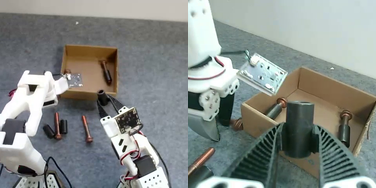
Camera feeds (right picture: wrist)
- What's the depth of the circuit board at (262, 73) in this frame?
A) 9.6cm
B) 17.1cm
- B
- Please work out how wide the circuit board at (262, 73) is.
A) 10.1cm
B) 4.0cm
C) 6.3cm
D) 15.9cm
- B
